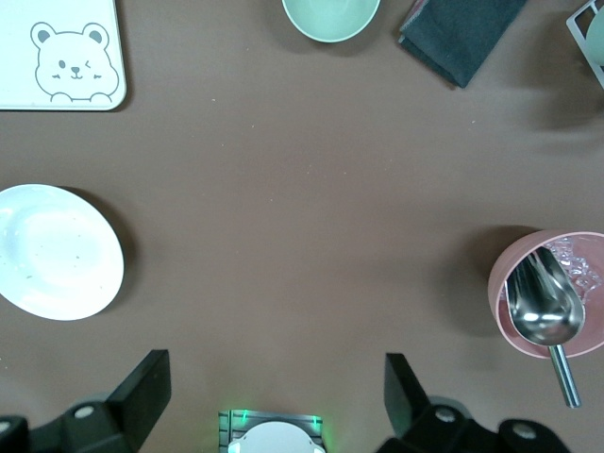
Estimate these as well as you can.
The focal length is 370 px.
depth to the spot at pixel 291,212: 56 centimeters
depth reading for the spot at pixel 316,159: 54 centimeters
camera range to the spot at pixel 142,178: 55 centimeters
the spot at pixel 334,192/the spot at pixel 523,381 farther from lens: the spot at pixel 523,381
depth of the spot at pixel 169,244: 58 centimeters
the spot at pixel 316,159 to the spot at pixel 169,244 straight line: 27 centimeters
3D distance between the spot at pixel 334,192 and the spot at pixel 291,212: 7 centimeters
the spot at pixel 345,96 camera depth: 51 centimeters
